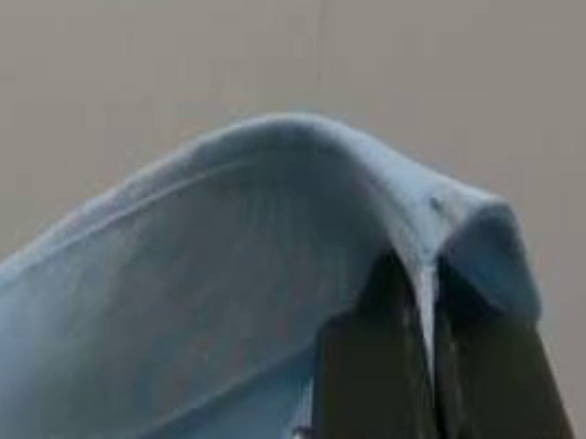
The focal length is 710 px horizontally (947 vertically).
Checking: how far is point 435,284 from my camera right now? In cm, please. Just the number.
12.2
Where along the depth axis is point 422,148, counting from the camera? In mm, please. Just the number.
546
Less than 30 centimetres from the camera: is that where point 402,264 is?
yes
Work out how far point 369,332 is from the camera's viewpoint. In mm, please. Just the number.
117
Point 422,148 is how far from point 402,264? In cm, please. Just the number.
42.5
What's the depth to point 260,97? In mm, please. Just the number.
596
